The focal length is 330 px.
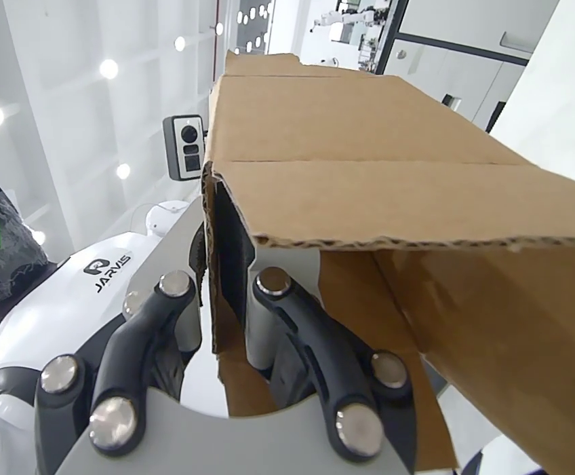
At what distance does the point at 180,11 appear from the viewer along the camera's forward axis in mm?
4785

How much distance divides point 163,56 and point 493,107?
5.192m

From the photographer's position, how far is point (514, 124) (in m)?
0.569

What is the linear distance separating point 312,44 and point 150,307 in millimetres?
6468

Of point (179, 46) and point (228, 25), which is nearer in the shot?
point (179, 46)

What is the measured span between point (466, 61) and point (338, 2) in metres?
5.827

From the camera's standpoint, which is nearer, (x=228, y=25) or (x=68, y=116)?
(x=68, y=116)

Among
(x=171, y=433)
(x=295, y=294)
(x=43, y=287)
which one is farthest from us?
(x=43, y=287)

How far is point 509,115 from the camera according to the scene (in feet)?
1.948

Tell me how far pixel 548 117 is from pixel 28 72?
4263mm

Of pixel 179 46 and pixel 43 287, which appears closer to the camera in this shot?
pixel 43 287

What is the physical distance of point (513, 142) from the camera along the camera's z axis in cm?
55.8

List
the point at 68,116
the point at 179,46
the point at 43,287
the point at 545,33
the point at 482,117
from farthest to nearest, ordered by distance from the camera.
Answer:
1. the point at 179,46
2. the point at 68,116
3. the point at 482,117
4. the point at 545,33
5. the point at 43,287

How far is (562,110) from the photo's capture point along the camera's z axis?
44.9cm

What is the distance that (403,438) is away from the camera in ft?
0.217

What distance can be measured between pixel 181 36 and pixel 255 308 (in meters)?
6.203

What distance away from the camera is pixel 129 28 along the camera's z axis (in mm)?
3967

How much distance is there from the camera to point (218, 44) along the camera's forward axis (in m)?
6.067

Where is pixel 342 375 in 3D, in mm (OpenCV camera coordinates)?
(10, 27, 67)

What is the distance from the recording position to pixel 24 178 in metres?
3.416

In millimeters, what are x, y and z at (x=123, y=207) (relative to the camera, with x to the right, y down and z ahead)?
(-2519, -419, 4679)

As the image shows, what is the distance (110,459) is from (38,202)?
467.1cm

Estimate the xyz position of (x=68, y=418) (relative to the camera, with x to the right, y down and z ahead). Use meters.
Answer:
(-0.042, 0.035, 0.060)
